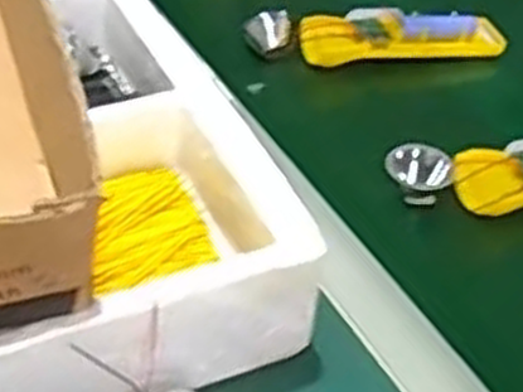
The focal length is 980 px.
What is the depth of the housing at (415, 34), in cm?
80.2
